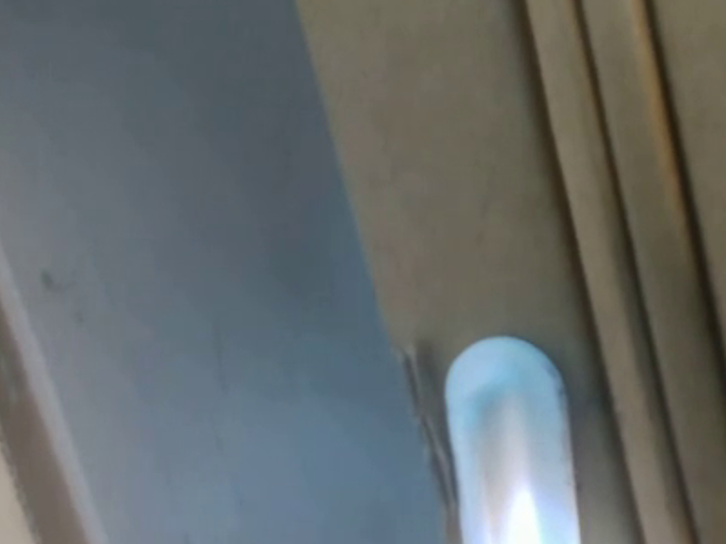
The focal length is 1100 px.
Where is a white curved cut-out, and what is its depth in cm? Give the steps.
Position in the image: (504, 390)
Opposite edges: (457, 488), (571, 475)
Span in pixels = sqrt((571 - 457)^2 + (488 - 475)^2) = 115 px
Real span ≈ 1.5 cm
Distance = focal length * real span / span in pixels = 1100 * 1.5 / 115 = 14.3 cm
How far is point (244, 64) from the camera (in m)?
0.15
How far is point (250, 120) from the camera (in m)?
0.15
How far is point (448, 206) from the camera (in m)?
0.13
